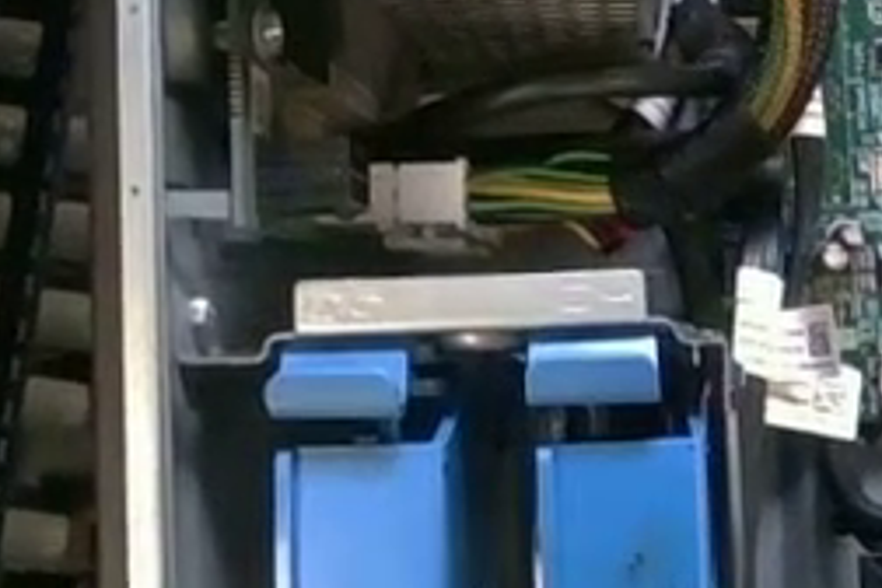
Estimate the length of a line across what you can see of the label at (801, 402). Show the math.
Real span ≈ 1.7 cm
Edges: (768, 402), (859, 402)
Span in pixels = 859 - 768 = 91 px
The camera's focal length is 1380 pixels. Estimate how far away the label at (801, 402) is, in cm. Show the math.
Distance from the camera = focal length * real span / span in pixels = 1380 * 1.7 / 91 = 25.8 cm
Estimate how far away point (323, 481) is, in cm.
17.5
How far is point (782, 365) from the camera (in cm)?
25.0
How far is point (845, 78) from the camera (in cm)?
31.6
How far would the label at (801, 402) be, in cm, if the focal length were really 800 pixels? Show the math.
Distance from the camera = focal length * real span / span in pixels = 800 * 1.7 / 91 = 14.9 cm
